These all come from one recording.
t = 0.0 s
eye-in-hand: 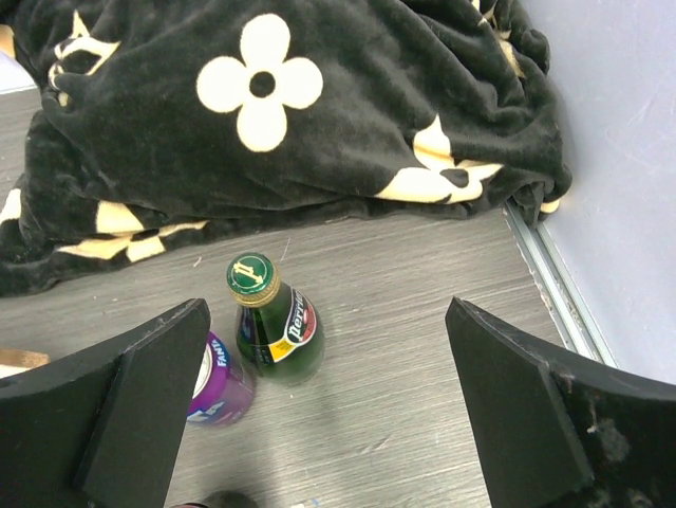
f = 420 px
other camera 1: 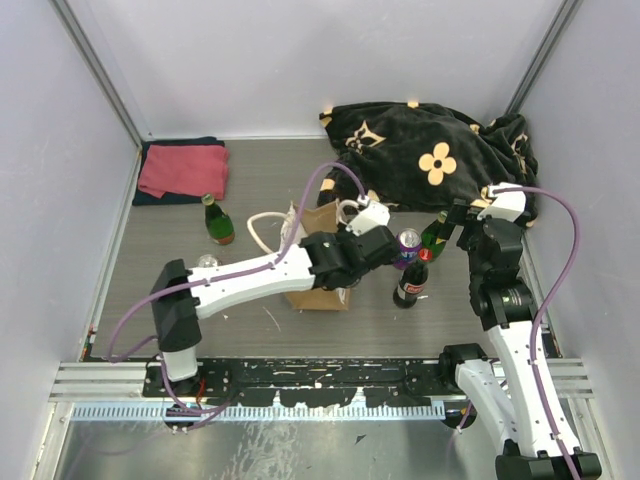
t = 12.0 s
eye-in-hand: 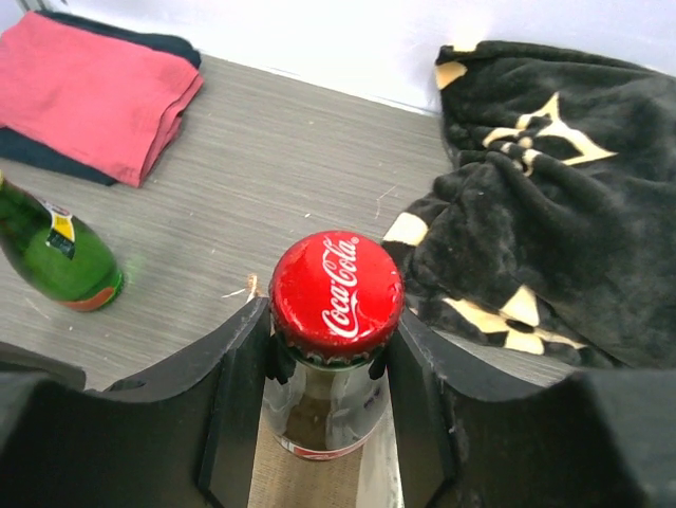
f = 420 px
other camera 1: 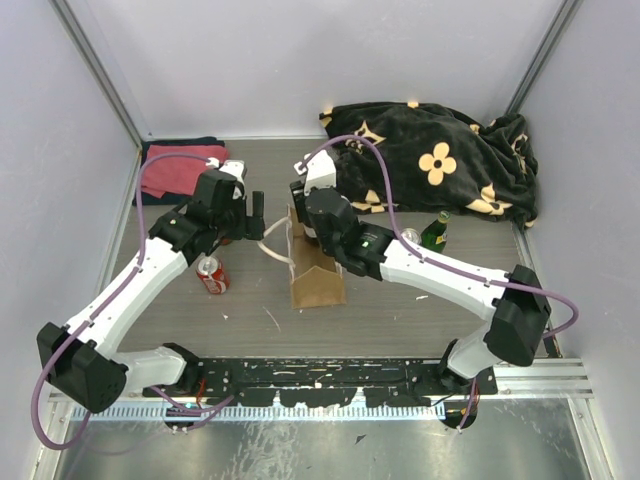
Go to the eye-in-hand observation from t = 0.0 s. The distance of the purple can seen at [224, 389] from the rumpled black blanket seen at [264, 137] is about 20.4 cm.
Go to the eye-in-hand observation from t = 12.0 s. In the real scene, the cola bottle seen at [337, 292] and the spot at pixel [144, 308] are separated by 36.1 cm, point to point.
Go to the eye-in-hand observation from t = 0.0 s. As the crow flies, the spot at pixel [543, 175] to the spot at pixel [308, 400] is 31.1 cm.
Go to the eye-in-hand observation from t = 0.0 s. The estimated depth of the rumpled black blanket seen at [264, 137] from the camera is 35.2 cm.
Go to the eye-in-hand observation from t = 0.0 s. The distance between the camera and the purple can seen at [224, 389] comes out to 28.5 cm.
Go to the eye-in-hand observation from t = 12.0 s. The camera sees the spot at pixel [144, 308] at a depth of 41.5 cm.
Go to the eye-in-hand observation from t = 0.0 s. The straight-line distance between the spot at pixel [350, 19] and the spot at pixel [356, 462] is 38.6 cm.
